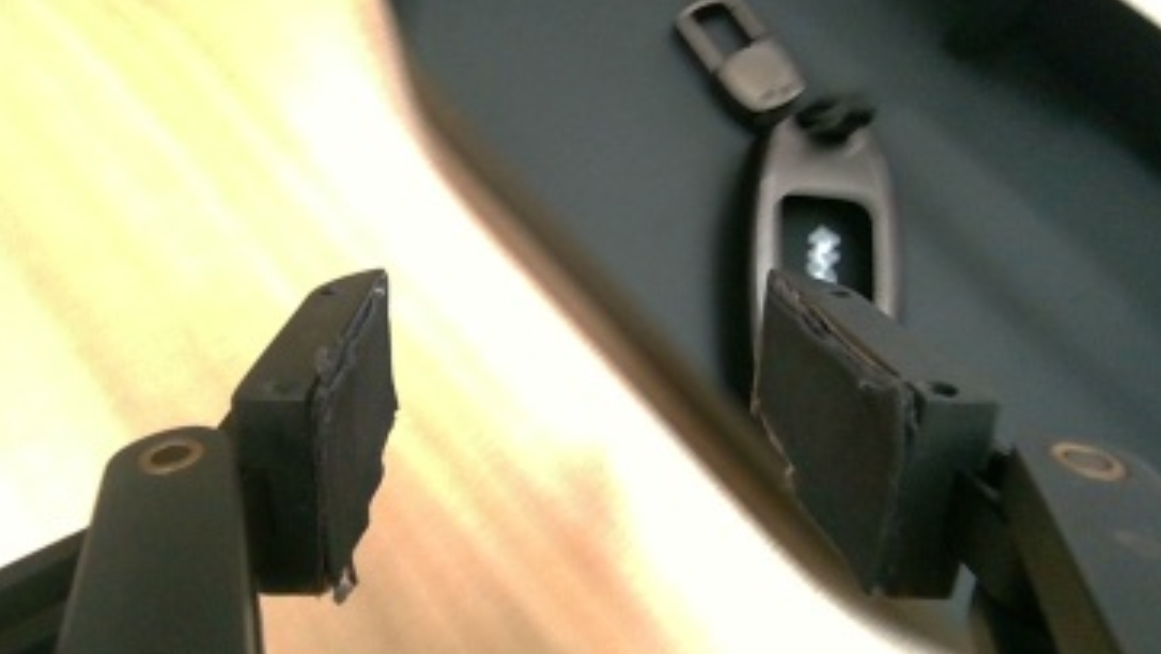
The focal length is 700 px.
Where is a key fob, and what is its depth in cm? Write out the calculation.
Position in the image: (825, 226)
Edge pixels: (756, 229), (894, 219)
Size in the image = sqrt((894 - 756)^2 + (229 - 219)^2) = 138 px
Real size ≈ 3.4 cm
Distance = focal length * real size / size in the image = 700 * 3.4 / 138 = 17.2 cm
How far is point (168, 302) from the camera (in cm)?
18.5
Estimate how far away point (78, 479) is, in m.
0.171
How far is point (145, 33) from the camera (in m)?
0.212
